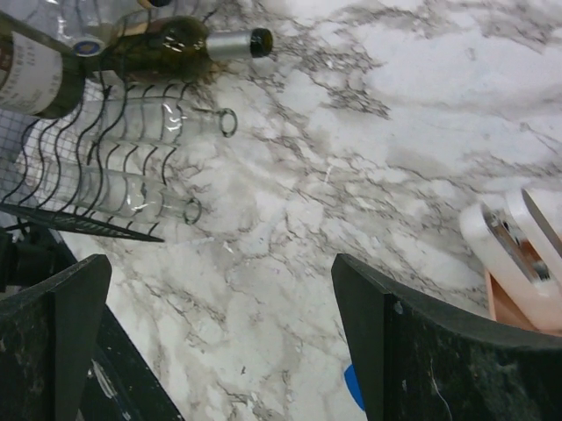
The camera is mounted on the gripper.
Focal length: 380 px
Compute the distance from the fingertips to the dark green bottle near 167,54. 35.6 centimeters.
